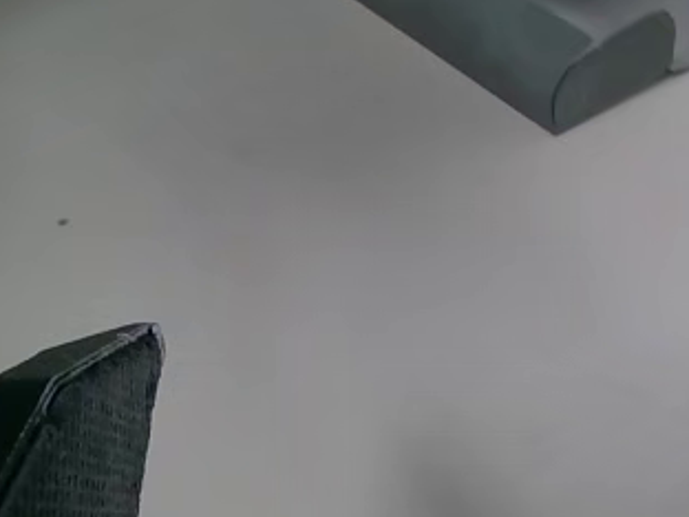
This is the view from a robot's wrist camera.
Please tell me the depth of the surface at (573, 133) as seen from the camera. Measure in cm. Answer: 28.4 centimeters
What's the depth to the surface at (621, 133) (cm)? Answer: 28.3 centimeters
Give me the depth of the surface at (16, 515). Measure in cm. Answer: 6.4 centimeters
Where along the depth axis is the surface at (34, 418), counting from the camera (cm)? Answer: 7.0 centimeters
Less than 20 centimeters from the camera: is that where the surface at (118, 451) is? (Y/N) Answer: Y
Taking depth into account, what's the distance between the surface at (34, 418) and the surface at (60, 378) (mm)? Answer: 6 millimeters
